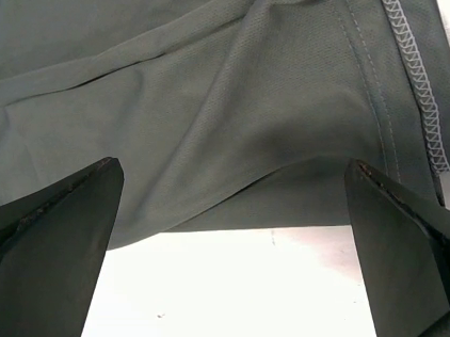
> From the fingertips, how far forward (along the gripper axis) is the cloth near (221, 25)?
about 3.6 in
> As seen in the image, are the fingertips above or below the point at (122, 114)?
below
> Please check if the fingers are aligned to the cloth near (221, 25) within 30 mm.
yes
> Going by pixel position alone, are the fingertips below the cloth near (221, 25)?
yes
